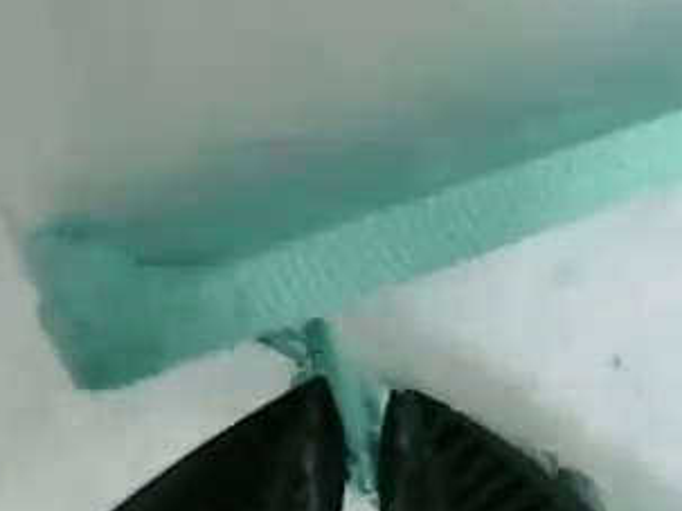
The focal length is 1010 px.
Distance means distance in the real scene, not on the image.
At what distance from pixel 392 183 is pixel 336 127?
0.012 m

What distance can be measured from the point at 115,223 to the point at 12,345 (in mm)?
26

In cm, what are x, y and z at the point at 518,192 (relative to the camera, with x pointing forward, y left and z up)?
(14.5, -2.6, 0.9)

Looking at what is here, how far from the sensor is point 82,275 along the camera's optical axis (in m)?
0.154

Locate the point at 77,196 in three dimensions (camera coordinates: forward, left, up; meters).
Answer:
(0.155, 0.039, 0.009)

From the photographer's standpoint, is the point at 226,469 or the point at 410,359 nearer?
the point at 226,469

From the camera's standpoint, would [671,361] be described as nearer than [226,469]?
No

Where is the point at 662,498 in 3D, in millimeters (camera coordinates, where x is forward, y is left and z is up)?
(171, -55, -42)

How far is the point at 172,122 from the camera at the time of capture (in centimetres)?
15.2

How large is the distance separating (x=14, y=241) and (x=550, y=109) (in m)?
0.083

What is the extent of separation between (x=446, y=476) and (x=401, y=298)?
4.7cm

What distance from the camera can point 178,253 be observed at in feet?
0.518

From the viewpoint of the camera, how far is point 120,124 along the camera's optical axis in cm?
15.2

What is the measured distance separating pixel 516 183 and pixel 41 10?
71mm

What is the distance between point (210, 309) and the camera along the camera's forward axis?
149 mm

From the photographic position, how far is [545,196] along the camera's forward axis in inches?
5.74

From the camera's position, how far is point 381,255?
0.480ft

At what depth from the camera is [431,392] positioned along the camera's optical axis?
16.5 cm

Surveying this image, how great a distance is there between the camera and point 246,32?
14.8 centimetres

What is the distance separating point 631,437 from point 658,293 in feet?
0.085
